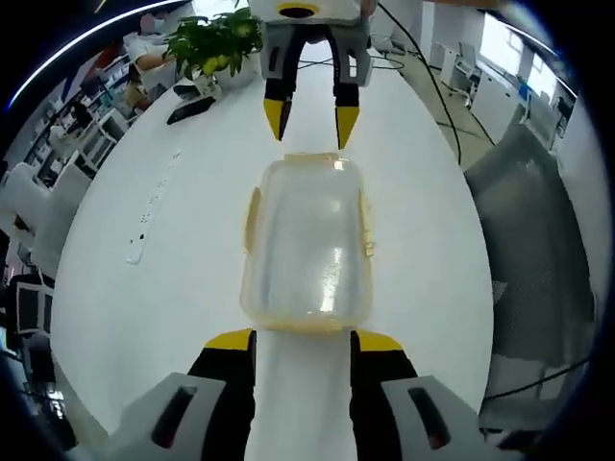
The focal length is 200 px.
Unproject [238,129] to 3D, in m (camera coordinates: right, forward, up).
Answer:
(-0.143, 0.384, 0.238)

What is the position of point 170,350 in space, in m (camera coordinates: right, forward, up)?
(-0.186, 0.205, -0.156)

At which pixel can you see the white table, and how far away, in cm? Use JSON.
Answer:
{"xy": [144, 288], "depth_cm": 24.7}

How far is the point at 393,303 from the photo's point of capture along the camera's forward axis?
0.211 metres

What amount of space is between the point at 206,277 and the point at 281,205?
0.473ft

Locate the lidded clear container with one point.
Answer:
(307,245)

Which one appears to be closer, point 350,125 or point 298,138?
point 350,125

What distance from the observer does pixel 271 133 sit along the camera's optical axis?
0.360 m

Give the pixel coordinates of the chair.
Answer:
(538,279)

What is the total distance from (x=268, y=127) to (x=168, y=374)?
47.4 cm

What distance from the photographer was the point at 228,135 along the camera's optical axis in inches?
14.86

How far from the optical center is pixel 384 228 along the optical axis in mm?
252

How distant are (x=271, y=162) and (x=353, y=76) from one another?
8.54 inches

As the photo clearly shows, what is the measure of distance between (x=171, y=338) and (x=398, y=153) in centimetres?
46.5

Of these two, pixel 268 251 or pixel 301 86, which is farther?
pixel 301 86

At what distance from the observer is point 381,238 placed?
0.246 meters

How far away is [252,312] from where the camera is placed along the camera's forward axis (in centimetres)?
22.3

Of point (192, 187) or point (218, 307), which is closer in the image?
point (218, 307)

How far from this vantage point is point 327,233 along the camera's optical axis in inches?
10.11

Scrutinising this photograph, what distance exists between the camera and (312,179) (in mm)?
297
